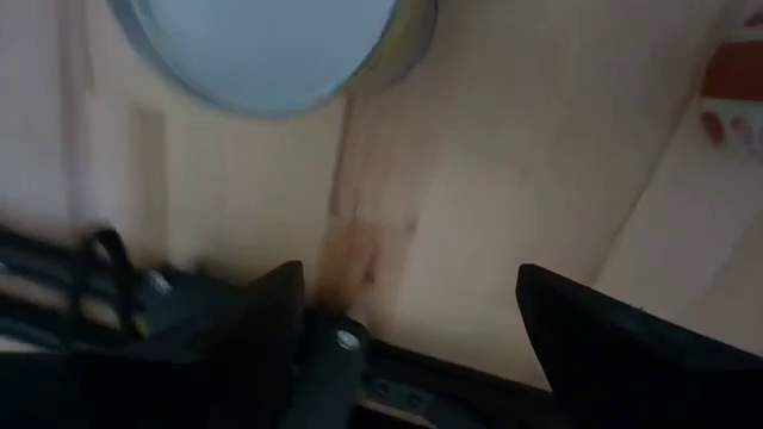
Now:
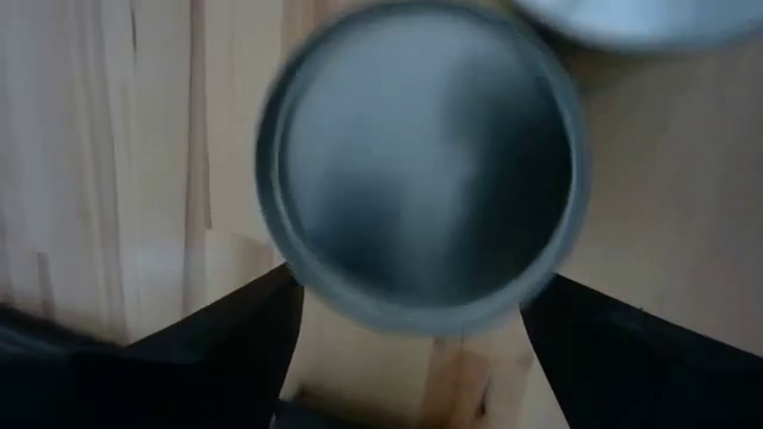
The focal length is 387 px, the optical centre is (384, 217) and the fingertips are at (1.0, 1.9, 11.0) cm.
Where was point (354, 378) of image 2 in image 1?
[253, 250]
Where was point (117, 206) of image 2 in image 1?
out of view
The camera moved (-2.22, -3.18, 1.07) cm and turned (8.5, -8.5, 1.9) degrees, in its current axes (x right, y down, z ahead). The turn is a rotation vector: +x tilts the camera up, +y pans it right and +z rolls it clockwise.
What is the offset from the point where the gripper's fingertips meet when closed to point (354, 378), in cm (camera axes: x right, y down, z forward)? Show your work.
In image 1: (253, 250)
Lens distortion: small
With the camera's turn undone = (253, 250) rotated by (-8.5, 8.5, -1.9) degrees = (314, 310)
Disparity in y = 310 - 378 = -68 px
Pixels from centre = 310 - 217 = 93 px
Depth = (focal length * move down - pixels from centre * move ahead) / disparity = (387 * (-3.18) - 93 * 1.07) / (-68) = (-1230.66 - 99.51) / (-68) = -1330.17 / (-68) = 19.6 cm
Right of the camera = (x - centre x) * depth / focal length = (354 - 384) * 19.6 / 387 = -1.5 cm
Down from the camera = (y - centre y) * depth / focal length = (378 - 217) * 19.6 / 387 = 8.2 cm
From the fingertips = (right, down, depth) - fingertips = (-1.5, 8.2, 19.6) - (1.0, 1.9, 11.0) = (-2.5, 6.3, 8.6) cm
If I closed now, would that point be between the fingertips? no
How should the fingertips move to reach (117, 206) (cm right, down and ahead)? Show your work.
In image 1: out of view, so can't triangulate
Depth ~ 21.4 cm
Right of the camera = (x - centre x) * depth / focal length = (117 - 384) * 21.4 / 387 = -14.8 cm
Down from the camera = (y - centre y) * depth / focal length = (206 - 217) * 21.4 / 387 = -0.6 cm
From the fingertips = (right, down, depth) - fingertips = (-14.8, -0.6, 21.4) - (1.0, 1.9, 11.0) = (-15.8, -2.5, 10.4) cm
If I closed now, would that point be between the fingertips? no
